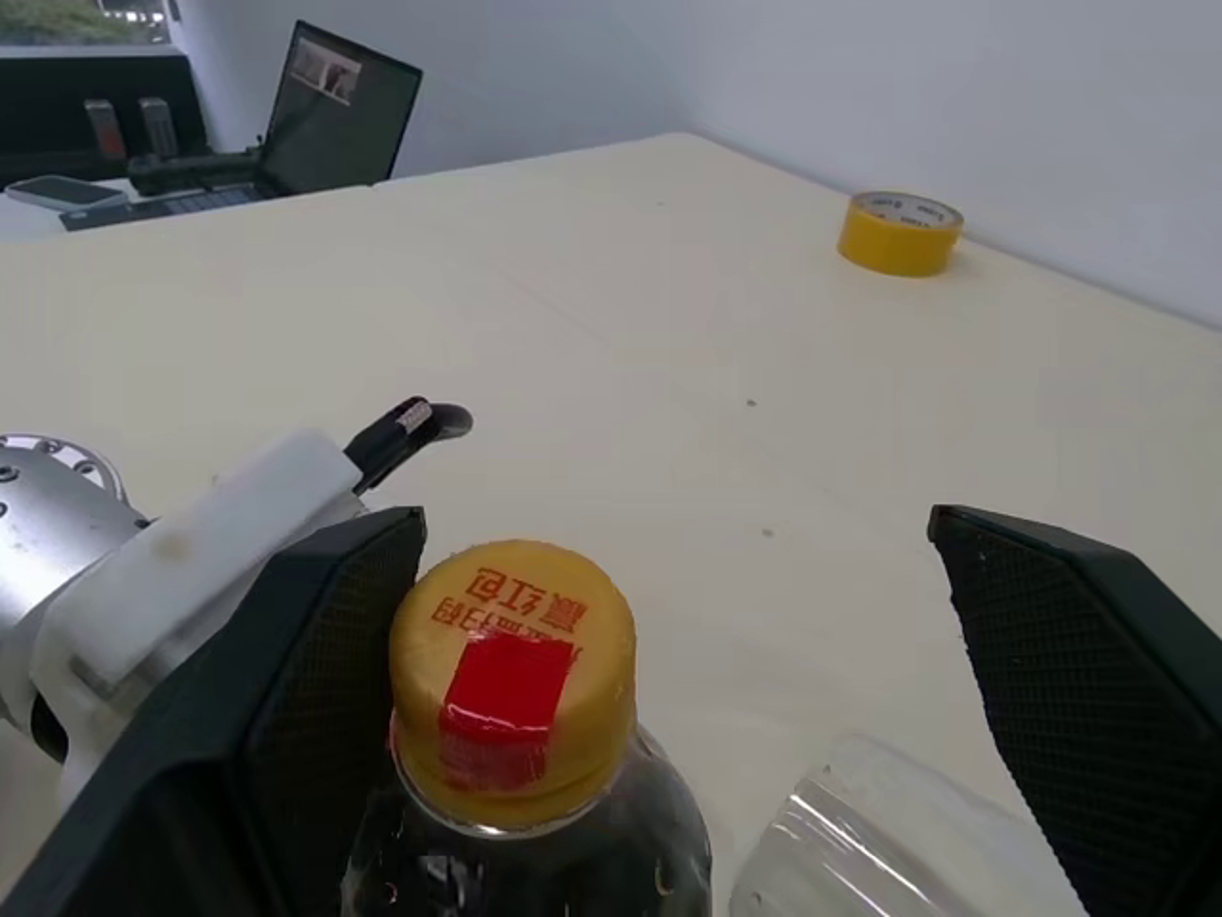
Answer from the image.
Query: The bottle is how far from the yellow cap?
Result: 12 mm
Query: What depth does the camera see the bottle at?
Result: 80 mm
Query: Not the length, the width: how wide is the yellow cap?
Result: 26 mm
